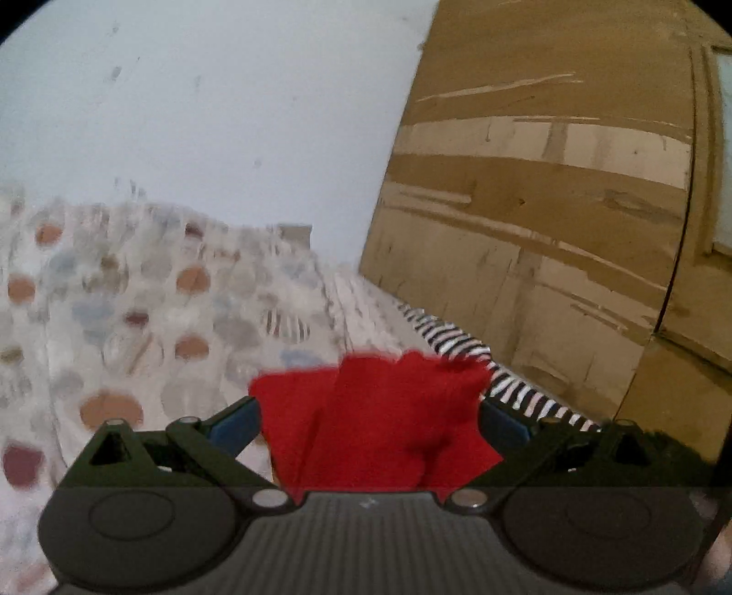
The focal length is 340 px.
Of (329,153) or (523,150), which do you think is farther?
(329,153)

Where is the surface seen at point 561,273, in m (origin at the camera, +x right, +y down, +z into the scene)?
(0.508, -0.118, 0.795)

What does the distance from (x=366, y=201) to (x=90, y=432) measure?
5.113ft

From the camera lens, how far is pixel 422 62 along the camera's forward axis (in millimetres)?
1365

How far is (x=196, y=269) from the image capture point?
50.9cm

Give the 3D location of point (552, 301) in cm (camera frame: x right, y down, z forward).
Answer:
(48.8, -4.4, 81.6)

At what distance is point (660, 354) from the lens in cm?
54.8

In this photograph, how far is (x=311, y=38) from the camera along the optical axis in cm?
114.2

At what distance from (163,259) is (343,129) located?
3.986 ft

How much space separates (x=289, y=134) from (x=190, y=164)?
0.447m

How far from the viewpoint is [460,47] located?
1123 millimetres

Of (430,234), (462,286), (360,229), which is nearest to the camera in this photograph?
(462,286)

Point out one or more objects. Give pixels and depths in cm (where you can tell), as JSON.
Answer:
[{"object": "dotted sheet", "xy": [137, 321], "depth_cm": 37.2}, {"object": "red garment", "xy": [375, 412]}]

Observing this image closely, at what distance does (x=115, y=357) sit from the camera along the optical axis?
0.985 feet

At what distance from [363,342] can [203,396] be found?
11.65 inches

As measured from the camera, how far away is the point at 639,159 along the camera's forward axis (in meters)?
0.577

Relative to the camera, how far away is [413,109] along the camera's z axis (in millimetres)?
1400

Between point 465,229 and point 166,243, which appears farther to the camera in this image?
point 465,229
